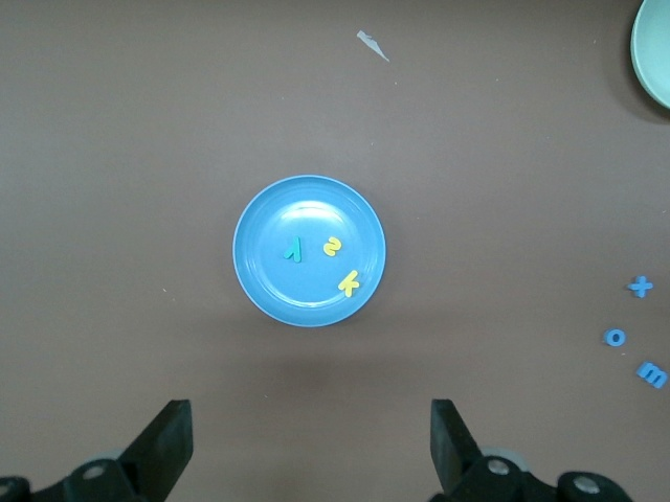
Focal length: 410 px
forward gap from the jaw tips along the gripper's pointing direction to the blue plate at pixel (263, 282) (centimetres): 37.9
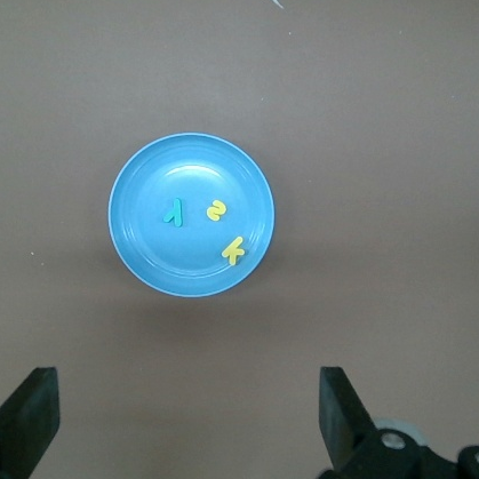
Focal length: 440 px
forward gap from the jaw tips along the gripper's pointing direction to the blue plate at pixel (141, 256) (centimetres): 38.0
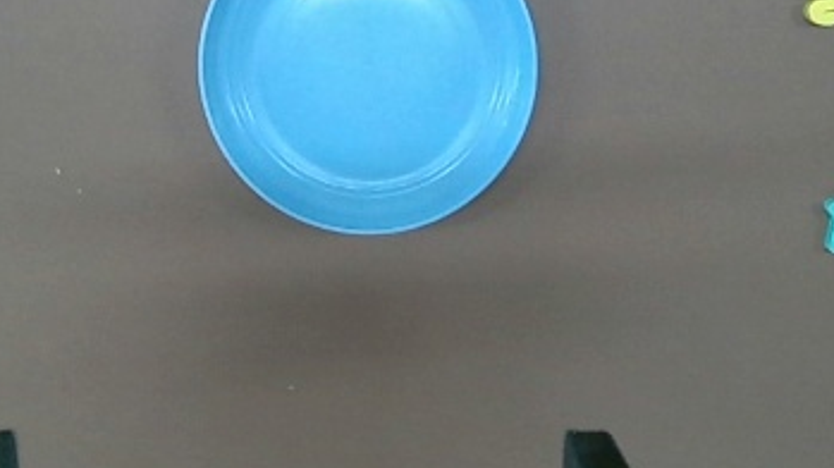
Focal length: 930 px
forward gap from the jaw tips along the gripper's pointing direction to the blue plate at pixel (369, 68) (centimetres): 40.2
